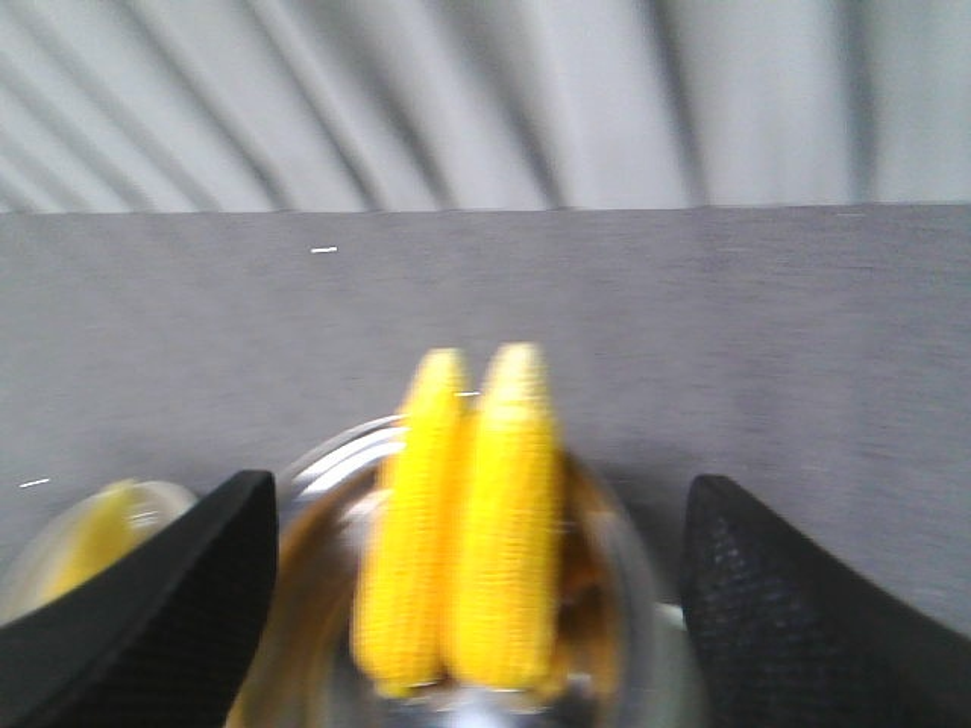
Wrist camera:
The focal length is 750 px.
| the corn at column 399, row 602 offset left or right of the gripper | Left: 4.1 cm |
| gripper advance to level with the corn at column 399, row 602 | 20.6 cm |
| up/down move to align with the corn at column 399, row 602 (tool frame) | Down: 18.8 cm |
